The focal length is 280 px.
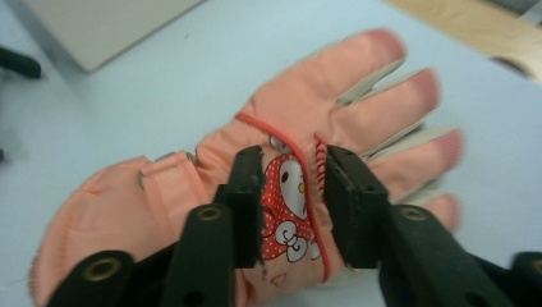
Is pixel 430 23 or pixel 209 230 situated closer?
pixel 209 230

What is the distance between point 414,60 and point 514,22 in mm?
132

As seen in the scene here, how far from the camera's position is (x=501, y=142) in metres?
0.215

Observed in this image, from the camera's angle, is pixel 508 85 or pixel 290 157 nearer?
pixel 290 157

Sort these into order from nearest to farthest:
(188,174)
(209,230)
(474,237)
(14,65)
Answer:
(209,230), (188,174), (474,237), (14,65)

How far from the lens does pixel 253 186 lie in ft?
0.267

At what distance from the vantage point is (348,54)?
153 millimetres

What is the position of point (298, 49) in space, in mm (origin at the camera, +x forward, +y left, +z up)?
(268, -28, 102)

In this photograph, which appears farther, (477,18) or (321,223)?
(477,18)

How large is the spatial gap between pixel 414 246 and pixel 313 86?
104 millimetres

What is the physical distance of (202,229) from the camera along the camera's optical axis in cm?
6.5

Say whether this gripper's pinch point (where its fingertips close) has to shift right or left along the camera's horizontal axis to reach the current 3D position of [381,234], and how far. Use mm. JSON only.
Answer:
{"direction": "right", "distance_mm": 22}

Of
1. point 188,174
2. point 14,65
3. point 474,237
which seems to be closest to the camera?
point 188,174

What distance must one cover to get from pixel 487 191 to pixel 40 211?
0.342 m

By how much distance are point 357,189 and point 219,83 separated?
21.1 centimetres

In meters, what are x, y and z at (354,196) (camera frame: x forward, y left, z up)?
(0.077, -0.024, -0.012)

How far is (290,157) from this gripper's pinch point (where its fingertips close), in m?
0.013

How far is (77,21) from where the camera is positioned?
0.782 feet

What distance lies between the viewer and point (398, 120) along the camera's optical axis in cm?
15.1

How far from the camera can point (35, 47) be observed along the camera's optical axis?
0.298m

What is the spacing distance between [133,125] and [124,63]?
78 mm

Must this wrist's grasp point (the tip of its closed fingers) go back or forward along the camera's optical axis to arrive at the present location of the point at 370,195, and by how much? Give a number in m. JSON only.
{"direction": "back", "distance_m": 0.038}

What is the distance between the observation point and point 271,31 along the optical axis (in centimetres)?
28.3

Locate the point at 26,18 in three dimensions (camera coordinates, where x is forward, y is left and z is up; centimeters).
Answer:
(31.8, 28.1, 15.6)

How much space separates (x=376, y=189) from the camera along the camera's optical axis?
0.076 m

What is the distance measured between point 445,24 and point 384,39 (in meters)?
0.193

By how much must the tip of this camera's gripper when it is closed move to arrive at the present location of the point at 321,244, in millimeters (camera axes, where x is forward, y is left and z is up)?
(11, -14, -32)
